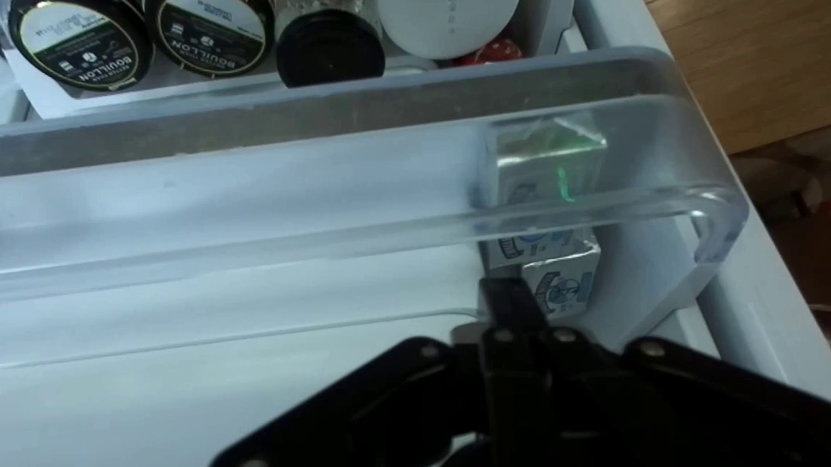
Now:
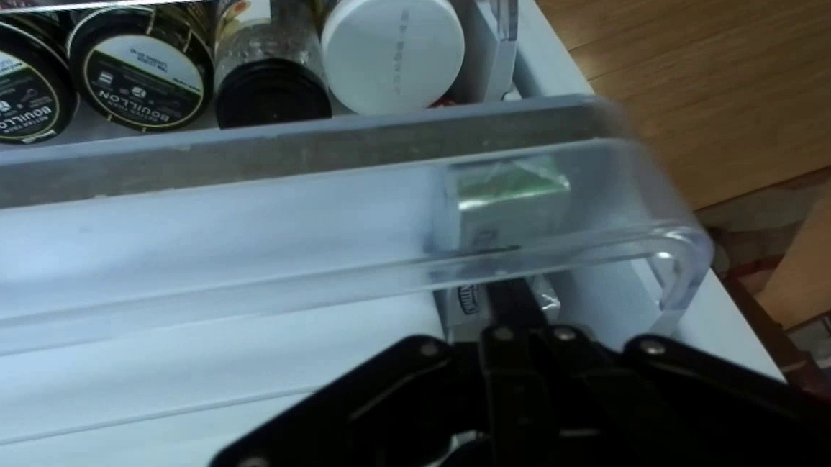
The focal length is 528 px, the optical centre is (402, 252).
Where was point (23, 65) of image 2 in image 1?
[105, 19]
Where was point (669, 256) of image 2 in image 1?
[703, 214]
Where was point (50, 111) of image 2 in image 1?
[131, 60]
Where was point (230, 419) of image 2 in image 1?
[294, 345]
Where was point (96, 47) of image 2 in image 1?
[168, 0]
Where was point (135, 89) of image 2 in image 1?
[204, 38]
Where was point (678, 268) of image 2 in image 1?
[712, 224]
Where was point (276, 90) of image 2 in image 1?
[332, 39]
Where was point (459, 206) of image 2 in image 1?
[497, 162]
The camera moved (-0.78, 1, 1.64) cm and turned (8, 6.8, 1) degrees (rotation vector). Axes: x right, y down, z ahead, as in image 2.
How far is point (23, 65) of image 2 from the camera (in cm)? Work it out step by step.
In image 1: (105, 19)
Lens distortion: small
Corrected for the turn = (105, 19) rotated by (-8, -6.8, -1) degrees = (31, 94)
Disparity in y = 94 - 65 = 29 px
Pixels from centre = 94 - 252 = -158 px
Depth = (focal length * move down - pixels from centre * move ahead) / disparity = (528 * 1 - (-158) * 1.64) / 29 = (528 - (-259.12)) / 29 = 787.12 / 29 = 27.1 cm
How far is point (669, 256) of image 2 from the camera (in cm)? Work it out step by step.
In image 1: (703, 214)
Lens distortion: small
Corrected for the turn = (703, 214) rotated by (-8, -6.8, -1) degrees = (625, 284)
Disparity in x = 625 - 669 = -44 px
Pixels from centre = 625 - 402 = 223 px
Depth = (focal length * move right - pixels from centre * move ahead) / disparity = (528 * (-0.78) - 223 * 1.64) / (-44) = (-411.84 - 365.72) / (-44) = -777.56 / (-44) = 17.7 cm
